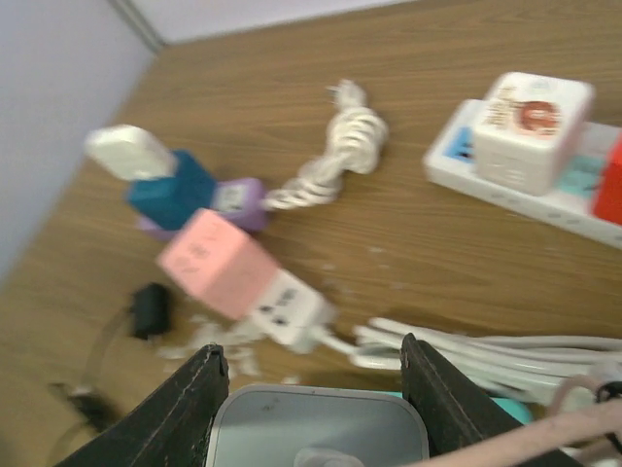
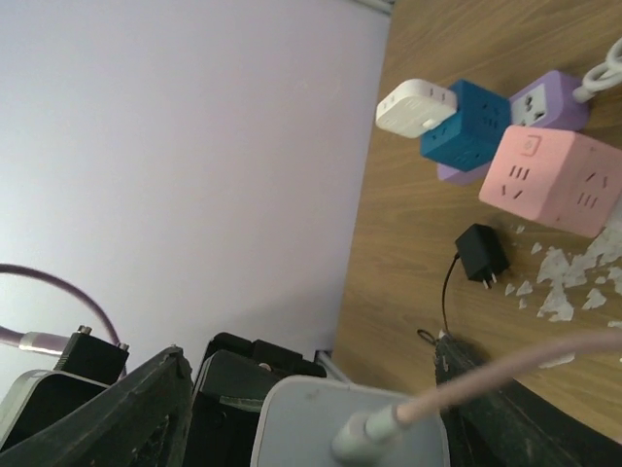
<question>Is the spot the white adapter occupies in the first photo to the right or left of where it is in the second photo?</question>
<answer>left</answer>
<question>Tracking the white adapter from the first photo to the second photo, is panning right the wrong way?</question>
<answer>no</answer>
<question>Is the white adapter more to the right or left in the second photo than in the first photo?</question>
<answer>right</answer>
